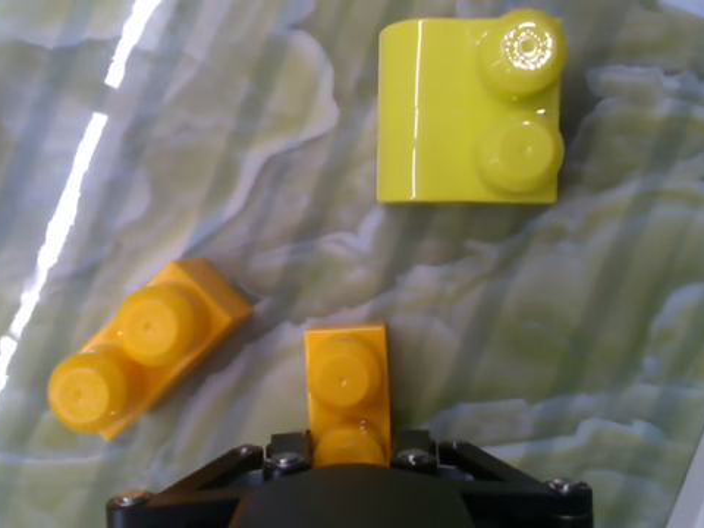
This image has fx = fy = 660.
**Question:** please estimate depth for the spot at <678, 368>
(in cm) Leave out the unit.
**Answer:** 26.3

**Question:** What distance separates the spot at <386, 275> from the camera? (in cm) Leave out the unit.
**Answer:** 26.9

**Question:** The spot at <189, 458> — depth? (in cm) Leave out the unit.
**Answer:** 27.7

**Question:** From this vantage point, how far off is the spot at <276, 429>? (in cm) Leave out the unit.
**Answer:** 27.4

